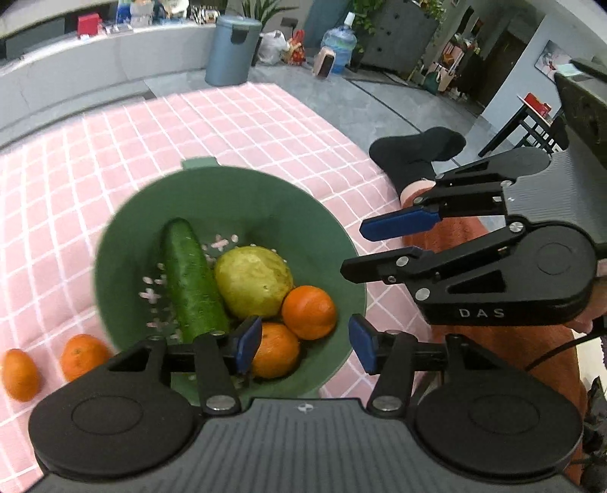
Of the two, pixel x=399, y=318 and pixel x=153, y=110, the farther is pixel x=153, y=110.
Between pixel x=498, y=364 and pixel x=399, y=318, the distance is 237 mm.
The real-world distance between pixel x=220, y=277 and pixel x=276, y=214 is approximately 86 mm.
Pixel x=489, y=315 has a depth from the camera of 96 mm.
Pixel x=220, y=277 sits 206 mm from the camera.
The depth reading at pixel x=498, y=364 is 65 mm.
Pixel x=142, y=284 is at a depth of 215 mm.
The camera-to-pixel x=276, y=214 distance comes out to 261 mm.
